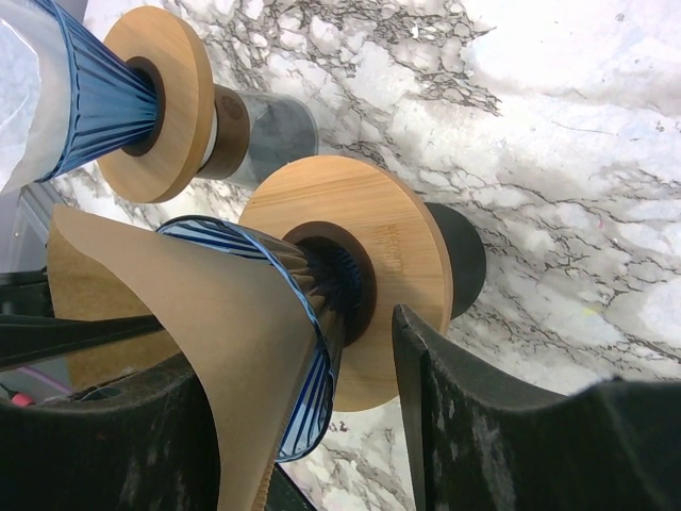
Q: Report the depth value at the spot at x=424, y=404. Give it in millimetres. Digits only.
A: 89
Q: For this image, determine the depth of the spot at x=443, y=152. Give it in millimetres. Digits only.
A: 304
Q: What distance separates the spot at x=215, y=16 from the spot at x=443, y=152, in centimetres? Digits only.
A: 29
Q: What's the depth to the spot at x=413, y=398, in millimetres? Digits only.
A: 101
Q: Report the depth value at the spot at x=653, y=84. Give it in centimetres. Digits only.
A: 24
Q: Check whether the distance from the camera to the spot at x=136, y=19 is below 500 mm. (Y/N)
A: Y
